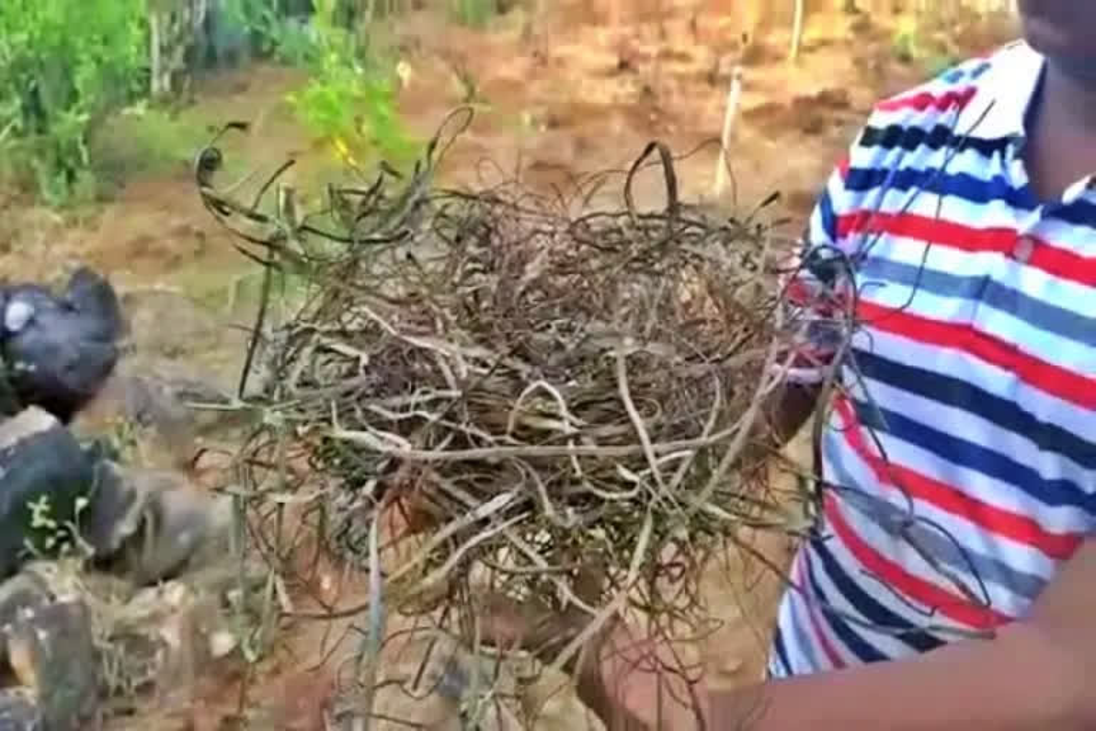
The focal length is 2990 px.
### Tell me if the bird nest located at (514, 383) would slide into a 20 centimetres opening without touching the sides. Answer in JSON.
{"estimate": false}

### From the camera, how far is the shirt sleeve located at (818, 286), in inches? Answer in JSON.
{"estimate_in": 94.8}

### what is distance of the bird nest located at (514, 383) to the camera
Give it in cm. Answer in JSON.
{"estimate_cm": 222.3}

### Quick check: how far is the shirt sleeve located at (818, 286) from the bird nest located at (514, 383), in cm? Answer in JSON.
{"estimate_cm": 31.4}

